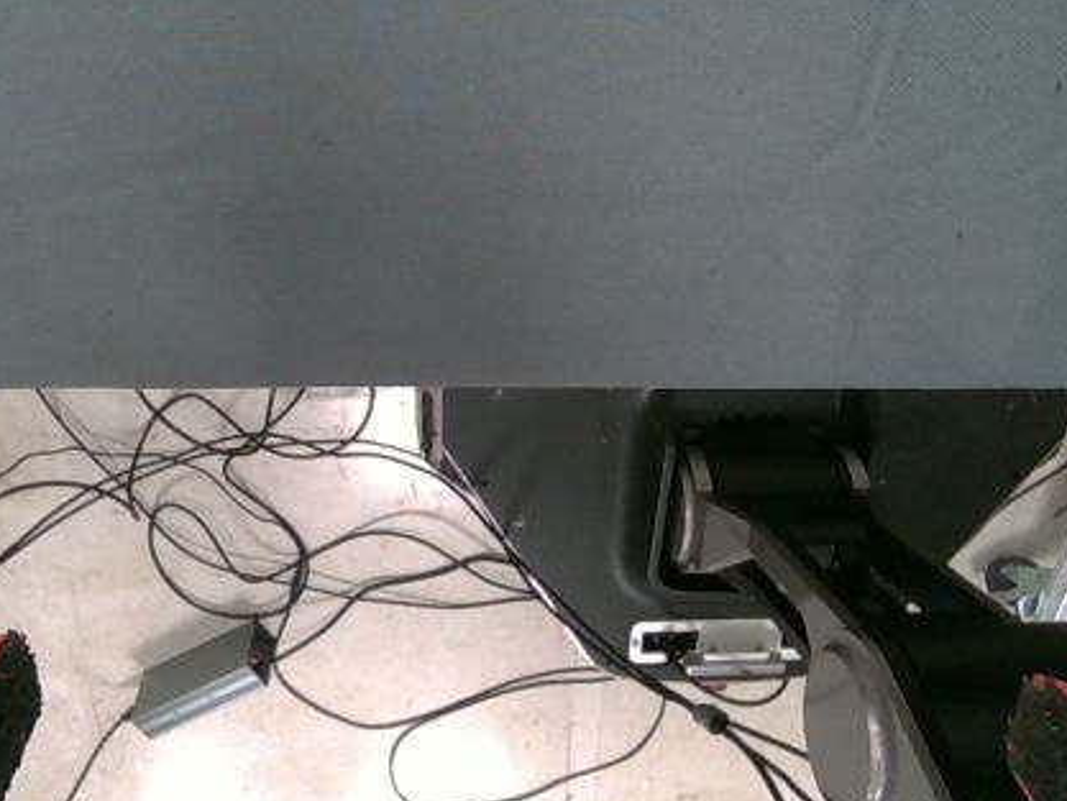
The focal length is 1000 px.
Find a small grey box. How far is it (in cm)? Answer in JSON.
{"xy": [203, 682], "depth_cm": 139.3}
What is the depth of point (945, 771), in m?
0.493
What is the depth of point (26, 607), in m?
1.423
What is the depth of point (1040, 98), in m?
0.232
